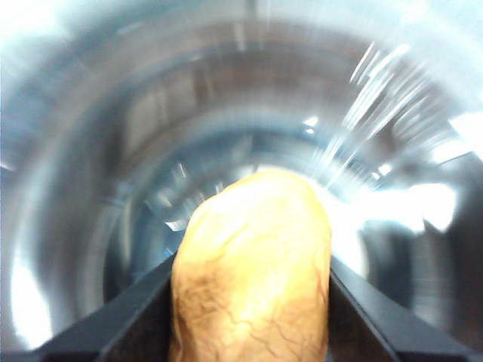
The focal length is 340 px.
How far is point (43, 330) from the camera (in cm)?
15.7
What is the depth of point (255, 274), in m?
0.088
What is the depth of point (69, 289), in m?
0.180
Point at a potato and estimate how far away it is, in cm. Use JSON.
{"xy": [250, 275], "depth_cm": 8.7}
